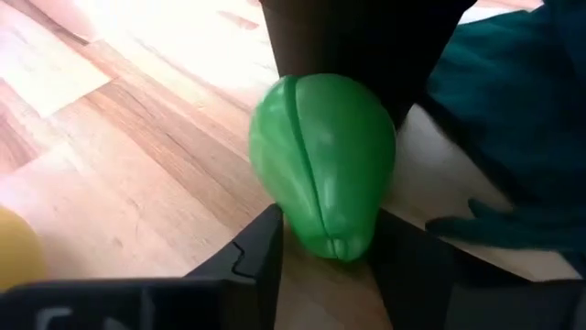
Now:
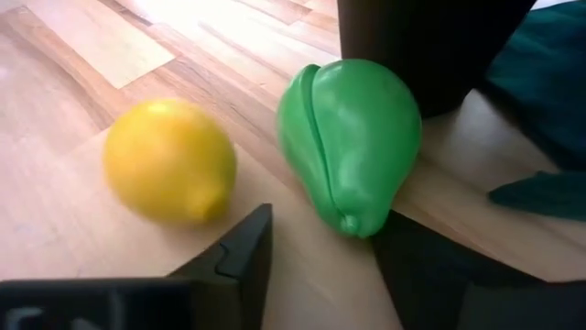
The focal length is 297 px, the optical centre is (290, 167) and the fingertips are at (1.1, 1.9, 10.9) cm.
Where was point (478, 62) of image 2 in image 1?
[419, 76]
